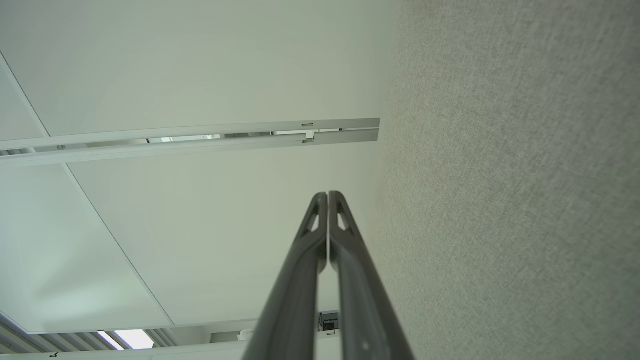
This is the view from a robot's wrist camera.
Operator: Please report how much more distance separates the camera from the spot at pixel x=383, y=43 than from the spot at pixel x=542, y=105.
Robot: Just about 49.5 cm.
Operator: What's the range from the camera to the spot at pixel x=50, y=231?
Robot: Somewhere near 85.7 cm.
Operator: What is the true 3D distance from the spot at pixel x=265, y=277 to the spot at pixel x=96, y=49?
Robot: ~99.4 cm
